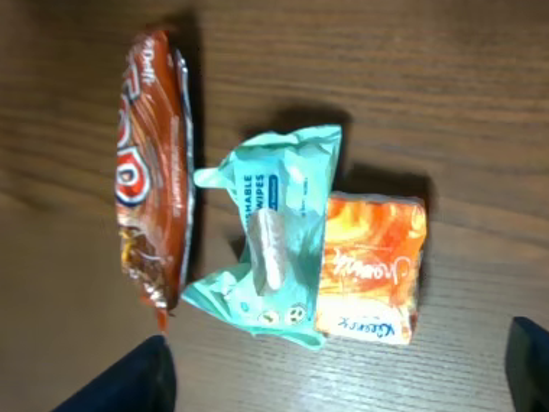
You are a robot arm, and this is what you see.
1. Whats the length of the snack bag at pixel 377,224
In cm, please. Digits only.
7.3
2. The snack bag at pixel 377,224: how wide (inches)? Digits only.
1.9
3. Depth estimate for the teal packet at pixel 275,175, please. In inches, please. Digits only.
9.3
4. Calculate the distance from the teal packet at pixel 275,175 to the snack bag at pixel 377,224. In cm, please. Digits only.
5.7
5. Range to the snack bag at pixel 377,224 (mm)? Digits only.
233
